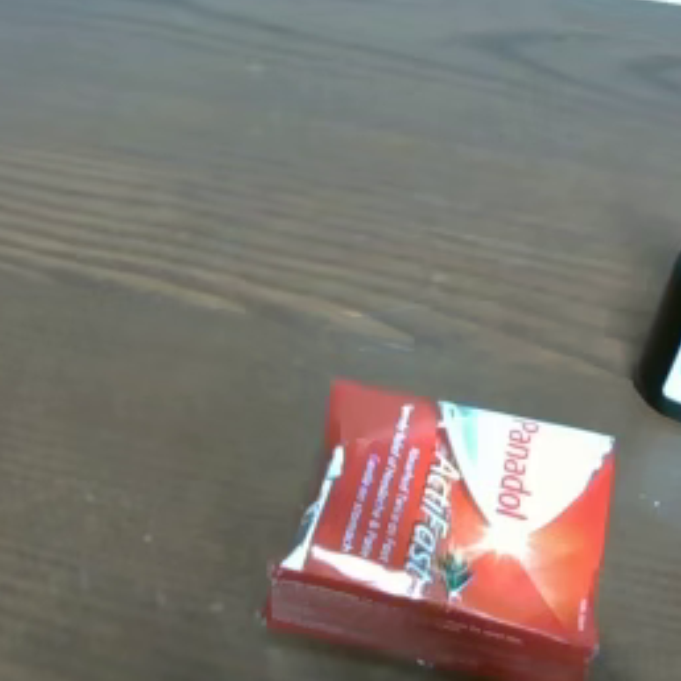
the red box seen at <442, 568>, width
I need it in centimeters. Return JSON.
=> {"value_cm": 7.5}
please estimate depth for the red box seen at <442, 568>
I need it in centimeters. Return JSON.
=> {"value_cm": 21.7}
